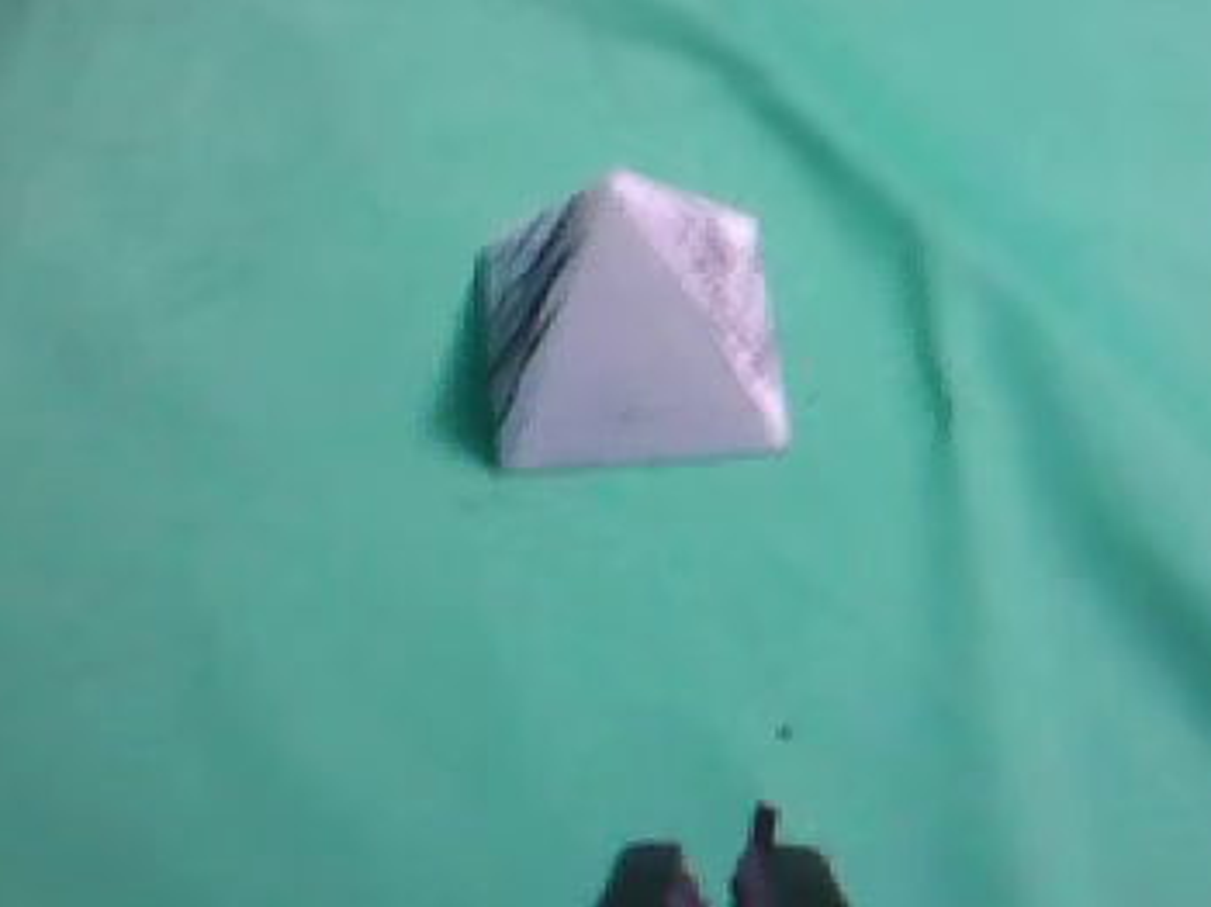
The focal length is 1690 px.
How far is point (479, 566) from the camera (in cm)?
33.3
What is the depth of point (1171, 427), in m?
0.35
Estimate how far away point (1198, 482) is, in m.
0.34
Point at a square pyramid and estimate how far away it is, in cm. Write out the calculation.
Pixel: (627, 299)
Endpoints: (619, 174), (644, 461)
Span in pixels = √((644 - 619)² + (461 - 174)²) = 288 px
Actual span ≈ 5.9 cm
Depth = focal length · actual span / span in pixels = 1690 · 5.9 / 288 = 34.6 cm
